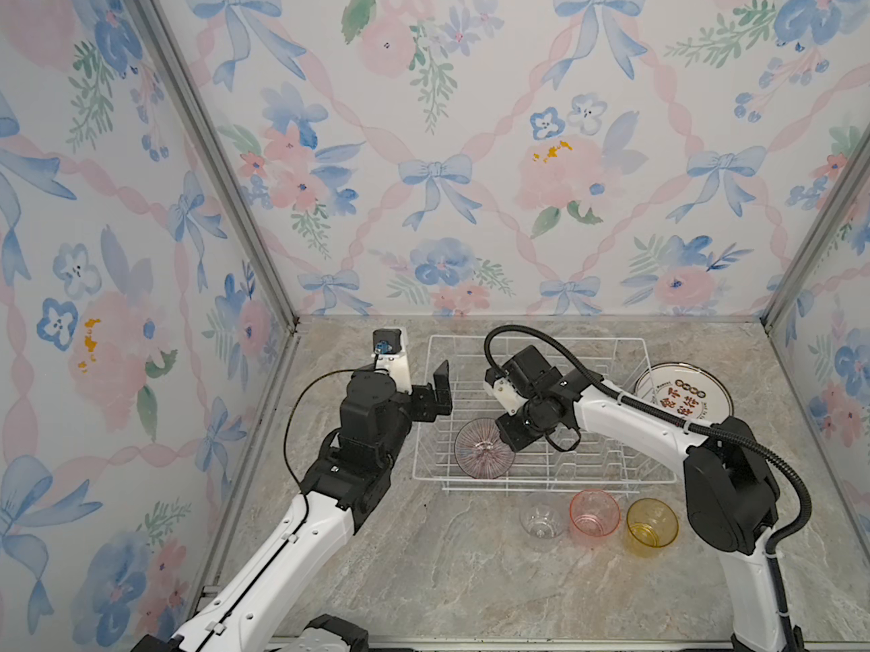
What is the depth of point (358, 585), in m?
0.841
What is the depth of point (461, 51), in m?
0.822
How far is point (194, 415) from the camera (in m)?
0.913
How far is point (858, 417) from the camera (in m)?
0.971
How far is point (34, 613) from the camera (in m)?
0.579
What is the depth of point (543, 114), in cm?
90.1
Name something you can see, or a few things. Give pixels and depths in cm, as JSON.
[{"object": "pink glass cup", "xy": [593, 519], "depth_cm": 90.6}]
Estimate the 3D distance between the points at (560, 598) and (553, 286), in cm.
68.5
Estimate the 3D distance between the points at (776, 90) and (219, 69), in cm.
93.9
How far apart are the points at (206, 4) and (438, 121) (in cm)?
37.8
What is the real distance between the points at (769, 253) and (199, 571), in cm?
131.3
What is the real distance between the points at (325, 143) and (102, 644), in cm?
86.0
